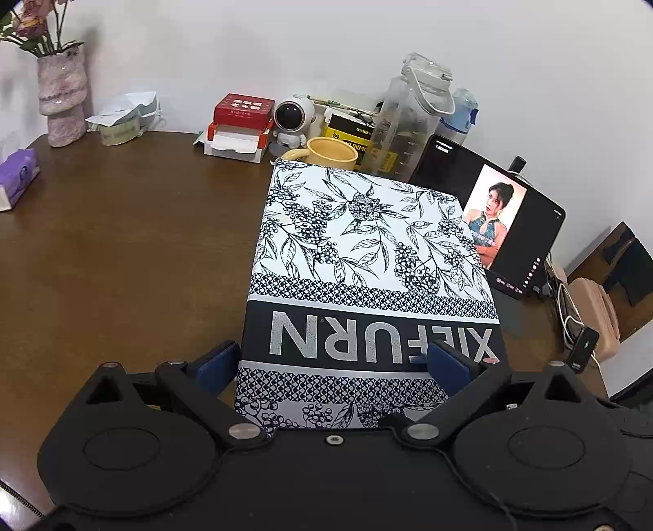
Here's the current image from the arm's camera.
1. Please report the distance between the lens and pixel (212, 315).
roughly 29.4 cm
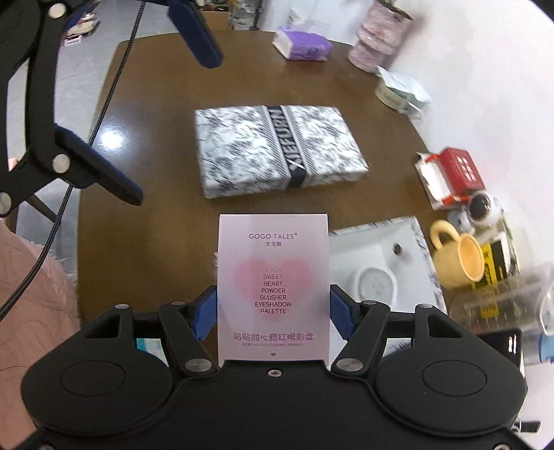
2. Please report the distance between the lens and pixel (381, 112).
roughly 59.7 cm
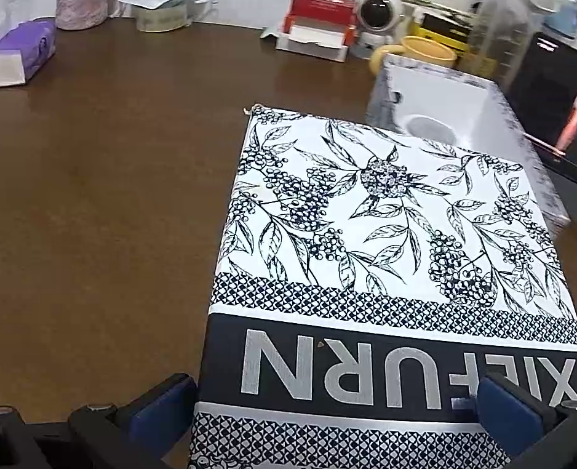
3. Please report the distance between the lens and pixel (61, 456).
roughly 8.2 cm
